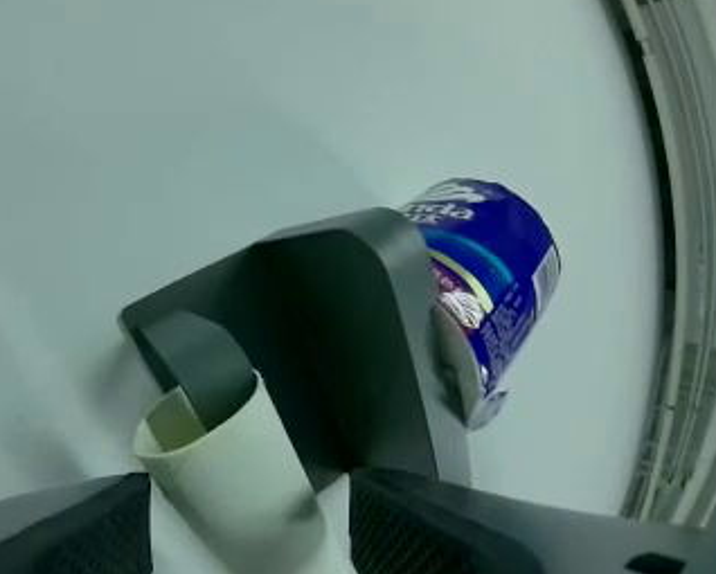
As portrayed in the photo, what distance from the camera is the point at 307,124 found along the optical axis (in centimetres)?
19.4

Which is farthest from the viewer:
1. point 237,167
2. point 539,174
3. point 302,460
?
point 539,174

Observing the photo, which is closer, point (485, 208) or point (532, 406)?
point (485, 208)

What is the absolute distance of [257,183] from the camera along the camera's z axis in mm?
175

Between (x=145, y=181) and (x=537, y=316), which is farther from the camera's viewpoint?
(x=537, y=316)

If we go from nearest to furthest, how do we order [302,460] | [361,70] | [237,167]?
1. [237,167]
2. [302,460]
3. [361,70]

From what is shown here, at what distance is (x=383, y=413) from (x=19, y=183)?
195 millimetres

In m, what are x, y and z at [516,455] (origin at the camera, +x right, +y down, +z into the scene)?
(0.208, 0.204, 0.406)

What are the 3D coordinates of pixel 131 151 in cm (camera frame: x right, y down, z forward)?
(-10.3, -6.8, 13.2)

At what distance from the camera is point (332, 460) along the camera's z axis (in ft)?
0.690

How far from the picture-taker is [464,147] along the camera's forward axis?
295 millimetres

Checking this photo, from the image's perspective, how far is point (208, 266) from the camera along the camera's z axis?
0.157 meters

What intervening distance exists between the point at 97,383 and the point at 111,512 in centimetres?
10.4

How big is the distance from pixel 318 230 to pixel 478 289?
6.3 cm

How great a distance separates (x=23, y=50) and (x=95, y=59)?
0.037 meters

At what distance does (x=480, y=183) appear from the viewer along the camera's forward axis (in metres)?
0.186

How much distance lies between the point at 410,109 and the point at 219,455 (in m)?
0.263

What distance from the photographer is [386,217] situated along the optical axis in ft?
0.379

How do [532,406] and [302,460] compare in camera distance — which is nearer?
[302,460]

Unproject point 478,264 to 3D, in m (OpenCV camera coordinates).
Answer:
(0.047, -0.009, 0.138)

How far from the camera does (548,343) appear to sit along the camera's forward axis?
1.400 ft

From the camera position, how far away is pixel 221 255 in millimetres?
162

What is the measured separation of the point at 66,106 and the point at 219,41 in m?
0.092
